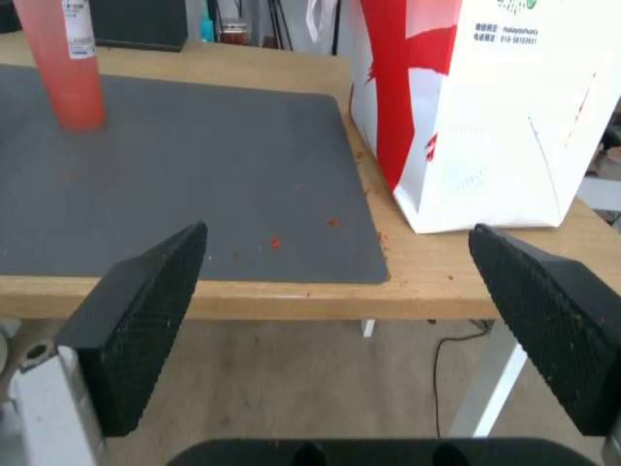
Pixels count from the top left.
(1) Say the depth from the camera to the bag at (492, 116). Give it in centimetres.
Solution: Looks like 30.8 cm.
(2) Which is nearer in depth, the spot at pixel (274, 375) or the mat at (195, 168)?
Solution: The mat at (195, 168), I think.
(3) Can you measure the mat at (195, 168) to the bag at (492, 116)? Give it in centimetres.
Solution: It's about 33.6 cm.
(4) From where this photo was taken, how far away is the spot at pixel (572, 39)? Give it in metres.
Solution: It's 0.285 m away.
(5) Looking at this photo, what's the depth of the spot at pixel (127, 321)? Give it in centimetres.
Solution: That's 7.3 cm.
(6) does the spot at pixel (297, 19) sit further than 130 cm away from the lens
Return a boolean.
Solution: True
